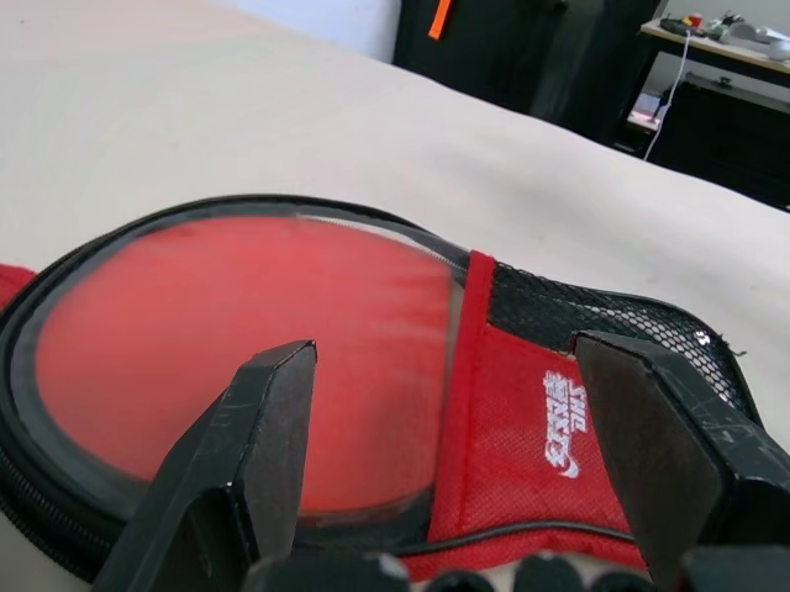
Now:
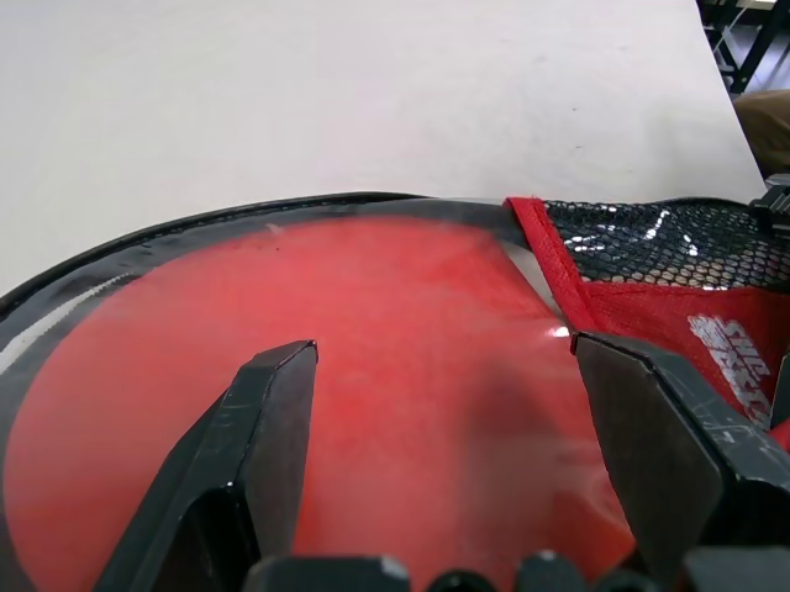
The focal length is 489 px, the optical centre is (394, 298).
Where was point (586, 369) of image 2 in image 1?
on the gripper
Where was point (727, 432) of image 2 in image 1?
on the gripper
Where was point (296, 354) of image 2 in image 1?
on the gripper
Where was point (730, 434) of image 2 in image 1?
on the gripper
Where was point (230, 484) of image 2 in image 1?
on the gripper
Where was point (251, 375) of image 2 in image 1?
on the gripper
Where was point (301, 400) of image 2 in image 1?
on the gripper
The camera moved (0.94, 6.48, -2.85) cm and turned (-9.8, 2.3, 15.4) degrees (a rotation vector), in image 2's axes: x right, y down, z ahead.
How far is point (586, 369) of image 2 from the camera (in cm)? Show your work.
Match in image 1: it moves with the camera, so can't triangulate
Depth by eye ~ 9.9 cm
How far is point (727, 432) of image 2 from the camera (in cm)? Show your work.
Match in image 1: it moves with the camera, so can't triangulate
Depth by eye ~ 6.4 cm
